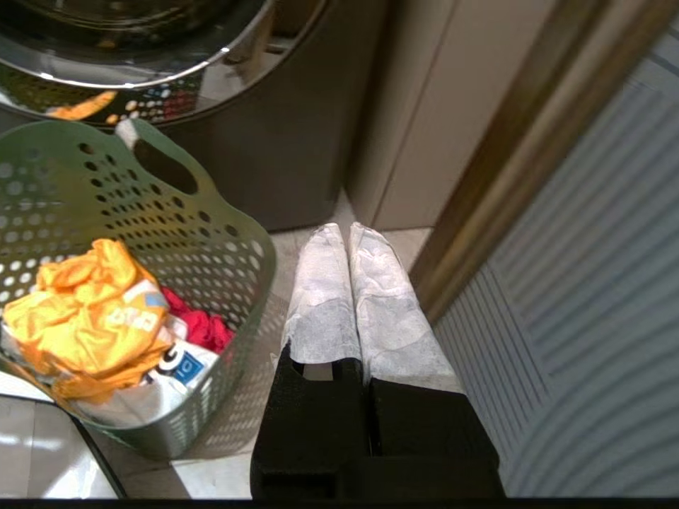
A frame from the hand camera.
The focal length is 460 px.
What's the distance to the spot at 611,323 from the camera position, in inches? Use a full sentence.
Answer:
The spot at 611,323 appears at a camera distance of 11.1 in.
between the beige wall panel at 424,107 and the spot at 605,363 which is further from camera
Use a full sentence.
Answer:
As for the beige wall panel at 424,107 and the spot at 605,363, the farther away is the beige wall panel at 424,107.
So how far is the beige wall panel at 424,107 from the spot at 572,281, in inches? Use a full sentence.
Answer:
The beige wall panel at 424,107 and the spot at 572,281 are 17.5 in apart.
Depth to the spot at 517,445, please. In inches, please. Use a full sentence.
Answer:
Measured from the camera, the spot at 517,445 is 15.0 in away.
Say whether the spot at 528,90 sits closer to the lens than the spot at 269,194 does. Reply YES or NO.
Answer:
YES
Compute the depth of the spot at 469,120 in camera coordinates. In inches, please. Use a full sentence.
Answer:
The range from the camera to the spot at 469,120 is 28.6 in.
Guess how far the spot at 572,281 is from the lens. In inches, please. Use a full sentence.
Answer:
The spot at 572,281 sits 12.0 in from the camera.
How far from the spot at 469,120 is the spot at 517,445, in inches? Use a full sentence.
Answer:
A string stretched from the spot at 517,445 to the spot at 469,120 would measure 19.9 in.
